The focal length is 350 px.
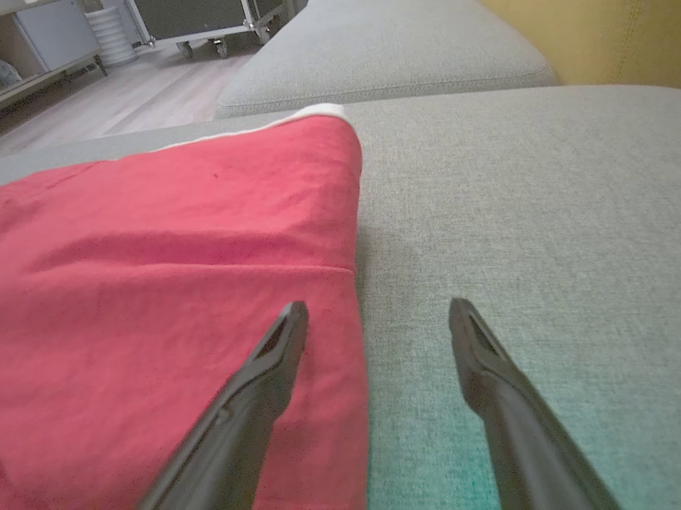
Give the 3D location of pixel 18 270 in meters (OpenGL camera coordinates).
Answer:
(-0.119, -0.006, -0.136)

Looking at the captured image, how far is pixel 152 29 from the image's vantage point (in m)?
2.38

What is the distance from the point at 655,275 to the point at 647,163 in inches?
4.24

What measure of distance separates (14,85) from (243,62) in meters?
1.29

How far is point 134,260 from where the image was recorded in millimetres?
142

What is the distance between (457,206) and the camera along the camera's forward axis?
0.665ft

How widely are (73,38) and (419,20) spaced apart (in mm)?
2680

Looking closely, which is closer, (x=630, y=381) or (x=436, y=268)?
(x=630, y=381)

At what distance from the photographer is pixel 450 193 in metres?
0.21

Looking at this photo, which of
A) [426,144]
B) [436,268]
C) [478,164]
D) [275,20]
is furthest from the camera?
[275,20]

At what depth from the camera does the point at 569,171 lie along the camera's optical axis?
0.21m

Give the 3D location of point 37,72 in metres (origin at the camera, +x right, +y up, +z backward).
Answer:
(-1.806, 1.091, -2.253)

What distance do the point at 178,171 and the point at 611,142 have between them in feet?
0.90

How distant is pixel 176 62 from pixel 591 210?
301.0 centimetres

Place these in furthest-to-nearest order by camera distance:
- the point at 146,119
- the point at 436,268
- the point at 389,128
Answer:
the point at 146,119 → the point at 389,128 → the point at 436,268

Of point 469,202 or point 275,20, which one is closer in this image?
point 469,202

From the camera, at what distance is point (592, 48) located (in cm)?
47.5

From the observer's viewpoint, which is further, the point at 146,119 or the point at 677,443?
the point at 146,119

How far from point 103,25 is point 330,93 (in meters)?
3.07

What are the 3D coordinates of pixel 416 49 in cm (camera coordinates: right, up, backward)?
(12.1, 32.3, -56.4)

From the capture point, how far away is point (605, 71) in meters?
0.46

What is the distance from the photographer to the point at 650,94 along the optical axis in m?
0.29

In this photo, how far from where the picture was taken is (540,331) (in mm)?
137
